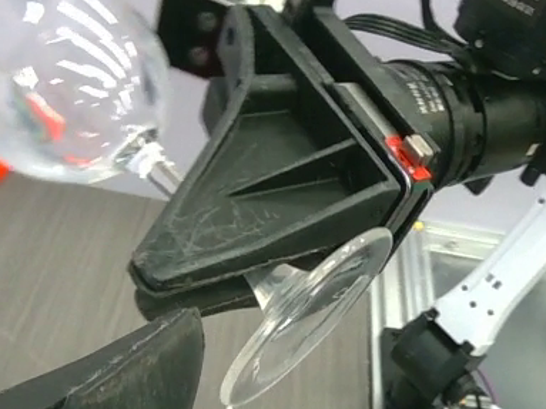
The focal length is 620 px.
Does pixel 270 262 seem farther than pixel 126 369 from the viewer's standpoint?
Yes

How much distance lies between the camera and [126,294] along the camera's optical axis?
0.737 m

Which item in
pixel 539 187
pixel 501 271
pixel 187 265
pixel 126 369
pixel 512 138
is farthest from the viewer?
pixel 539 187

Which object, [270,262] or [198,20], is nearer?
[270,262]

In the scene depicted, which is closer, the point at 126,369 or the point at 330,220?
the point at 126,369

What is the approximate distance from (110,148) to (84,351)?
519 millimetres

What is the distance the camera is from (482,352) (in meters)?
0.557

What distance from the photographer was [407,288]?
80.1cm

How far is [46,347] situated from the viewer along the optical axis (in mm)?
673

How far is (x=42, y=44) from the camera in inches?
7.91

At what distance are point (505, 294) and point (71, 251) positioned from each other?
50.0 centimetres

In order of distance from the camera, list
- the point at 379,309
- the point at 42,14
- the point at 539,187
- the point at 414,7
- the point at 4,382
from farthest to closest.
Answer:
the point at 539,187 → the point at 379,309 → the point at 414,7 → the point at 4,382 → the point at 42,14

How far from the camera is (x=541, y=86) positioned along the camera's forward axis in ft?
0.919

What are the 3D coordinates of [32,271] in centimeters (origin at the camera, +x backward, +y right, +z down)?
(-74.2, -26.3, 7.7)

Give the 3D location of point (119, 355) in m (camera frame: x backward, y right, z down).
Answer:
(-0.114, -0.026, 0.027)

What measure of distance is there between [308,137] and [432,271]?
65.9cm

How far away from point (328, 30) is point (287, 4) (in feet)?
0.069

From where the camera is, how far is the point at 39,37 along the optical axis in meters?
0.201

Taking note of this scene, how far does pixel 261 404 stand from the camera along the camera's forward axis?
655 millimetres

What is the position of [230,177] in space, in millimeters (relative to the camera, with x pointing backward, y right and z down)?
(-196, -12, -8)

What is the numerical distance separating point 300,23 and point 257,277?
10.6cm

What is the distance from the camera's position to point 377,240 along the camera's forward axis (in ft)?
0.645

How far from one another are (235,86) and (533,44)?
0.121 m
